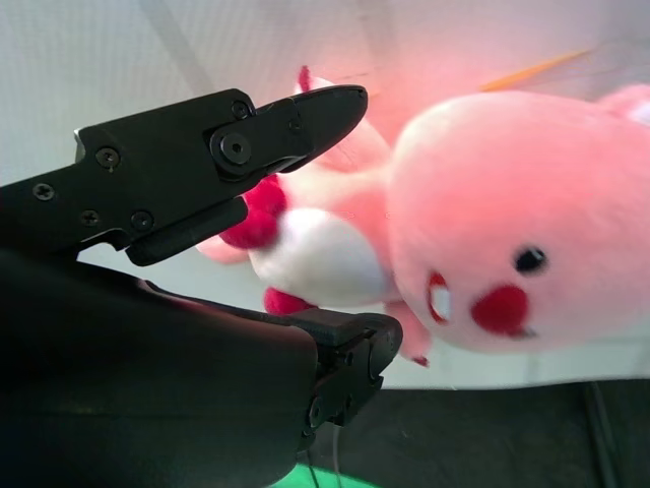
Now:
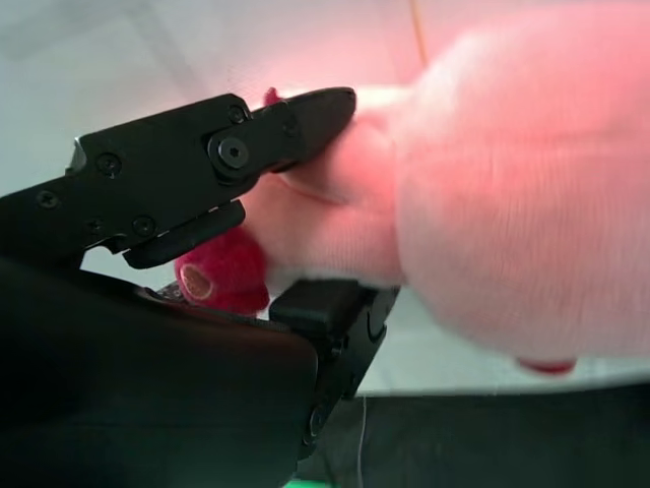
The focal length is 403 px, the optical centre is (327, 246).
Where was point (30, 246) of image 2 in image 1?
on the gripper
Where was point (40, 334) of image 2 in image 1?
on the gripper
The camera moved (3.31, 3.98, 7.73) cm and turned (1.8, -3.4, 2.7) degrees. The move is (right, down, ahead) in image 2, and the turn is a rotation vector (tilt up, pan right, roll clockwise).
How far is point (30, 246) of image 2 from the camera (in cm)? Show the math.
In image 1: it moves with the camera, so can't triangulate
Depth ≈ 6.2 cm
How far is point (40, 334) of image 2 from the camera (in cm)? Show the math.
In image 1: it moves with the camera, so can't triangulate
Depth ≈ 5.1 cm
